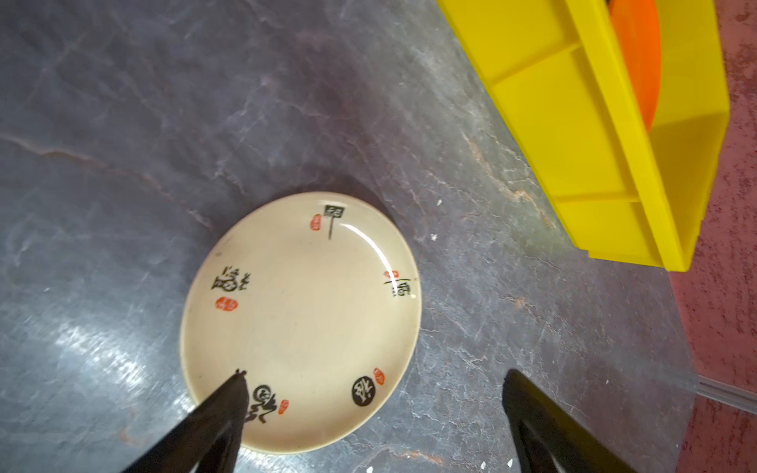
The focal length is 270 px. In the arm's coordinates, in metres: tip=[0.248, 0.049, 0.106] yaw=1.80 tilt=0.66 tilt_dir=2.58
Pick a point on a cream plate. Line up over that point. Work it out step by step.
Cream plate: pixel (303, 306)
Spot straight below the gripper: (303, 315)
Offset right in the image: about 0.001 m
Offset up in the image: about 0.006 m
Image right, in the arm's axes = (cos(yaw), sin(yaw)) = (cos(1.80), sin(1.80)) = (-0.227, 0.974)
Image up, in the arm's axes = (-sin(yaw), cos(yaw)) = (-0.974, -0.227)
Move = offset right * image right + offset up * image up = 0.001 * (-0.227, 0.974) + 0.006 * (-0.974, -0.227) = (-0.006, 0.000) m
Goal = tip + move = (0.248, 0.049) + (-0.006, 0.000) = (0.242, 0.049) m
Distance to move = sqrt((-0.006)^2 + 0.000^2) = 0.006 m
Lined up to begin with (within 0.02 m)? 0.006 < 0.02, so yes
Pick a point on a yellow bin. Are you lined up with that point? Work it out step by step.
Yellow bin: pixel (627, 181)
Spot straight below the gripper: (303, 315)
Offset right in the image: about 0.269 m
Offset up in the image: about 0.092 m
Image right, in the arm's axes = (cos(yaw), sin(yaw)) = (cos(1.80), sin(1.80)) = (-0.227, 0.974)
Image up, in the arm's axes = (-sin(yaw), cos(yaw)) = (-0.974, -0.227)
Move = offset right * image right + offset up * image up = 0.269 * (-0.227, 0.974) + 0.092 * (-0.974, -0.227) = (-0.151, 0.241) m
Goal = tip + move = (0.248, 0.049) + (-0.151, 0.241) = (0.097, 0.290) m
Distance to move = sqrt((-0.151)^2 + 0.241^2) = 0.284 m
Lined up (within 0.02 m)? 0.284 >= 0.02, so no
